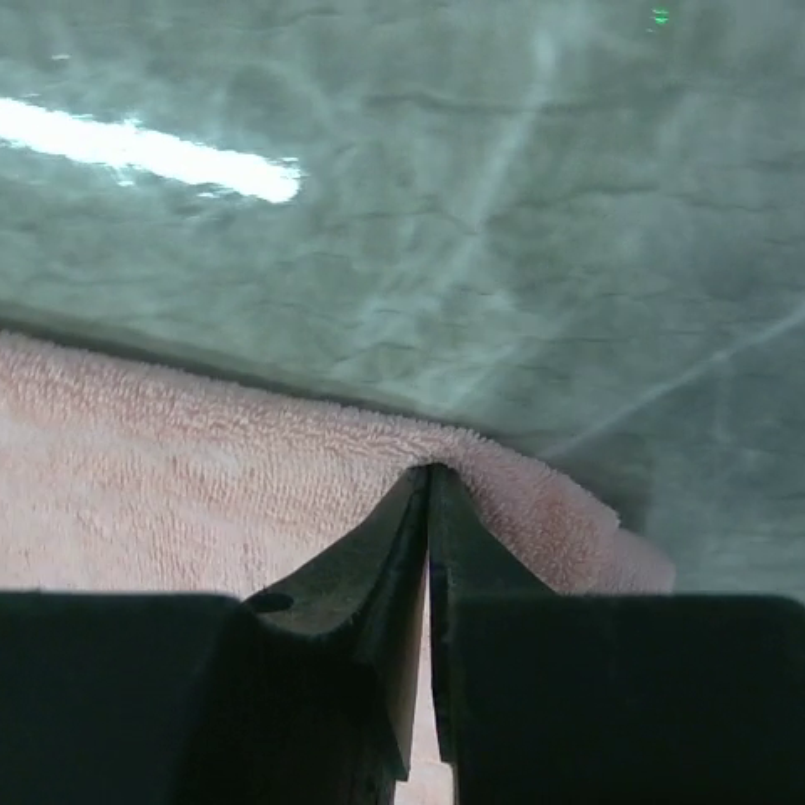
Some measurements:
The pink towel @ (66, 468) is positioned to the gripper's left.
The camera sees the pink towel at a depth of sixteen centimetres.
